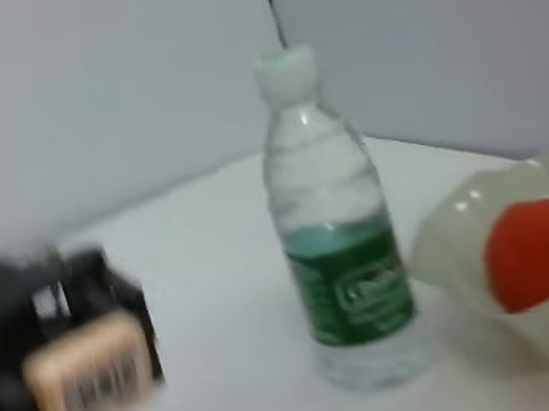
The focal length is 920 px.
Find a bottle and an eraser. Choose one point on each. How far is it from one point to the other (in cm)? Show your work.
Bottle: at (329, 208), depth ≈ 45.7 cm
Eraser: at (87, 376), depth ≈ 34.7 cm
Offset in the image plane ≈ 11.6 cm
Depth offset = 45.7 - 34.7 = 11.0 cm
Straight-line distance = √(offset in the image plane² + depth offset²) = √(11.6² + 11.0²) = 16.0 cm
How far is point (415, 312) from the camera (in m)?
0.485
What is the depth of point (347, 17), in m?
0.878
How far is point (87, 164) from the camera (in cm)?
93.7
